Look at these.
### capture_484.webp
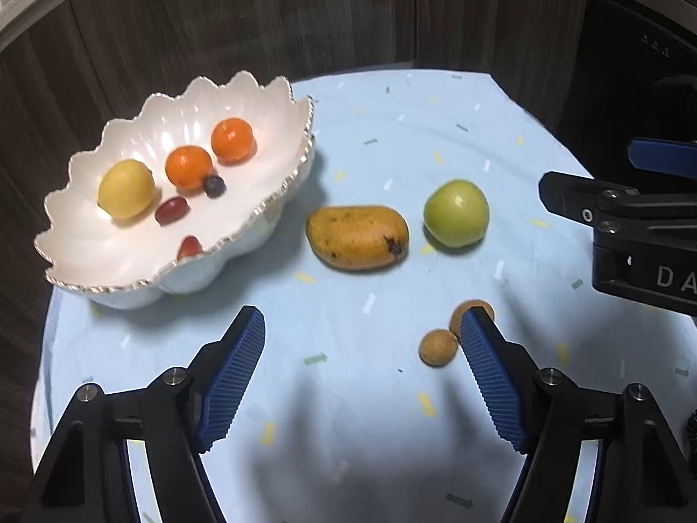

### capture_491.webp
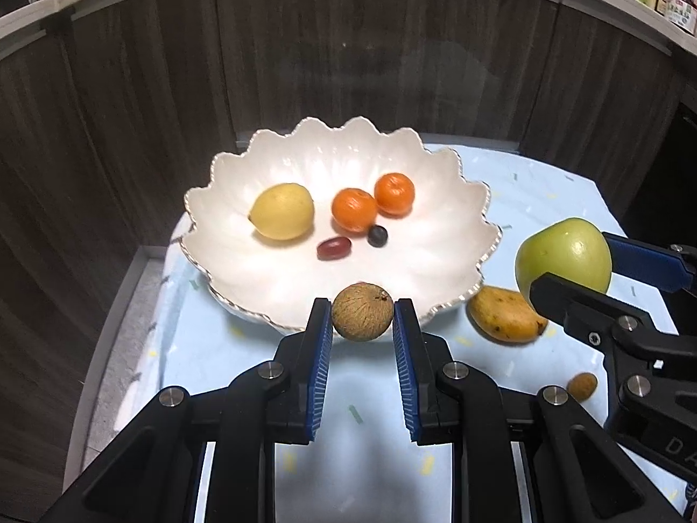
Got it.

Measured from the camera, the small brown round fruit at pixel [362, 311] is 11cm away.
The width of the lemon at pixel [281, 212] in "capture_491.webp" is 6cm.
